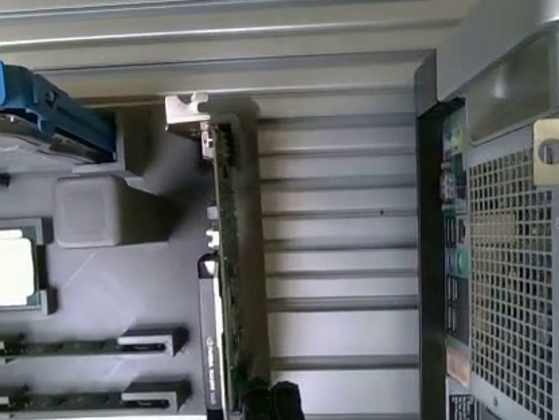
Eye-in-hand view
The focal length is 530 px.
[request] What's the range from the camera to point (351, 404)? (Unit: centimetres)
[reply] 34.7
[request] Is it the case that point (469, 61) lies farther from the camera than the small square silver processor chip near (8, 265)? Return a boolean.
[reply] false
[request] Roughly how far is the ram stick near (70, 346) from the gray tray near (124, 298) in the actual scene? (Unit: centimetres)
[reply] 4.9
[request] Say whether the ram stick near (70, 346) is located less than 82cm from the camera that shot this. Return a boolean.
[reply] true
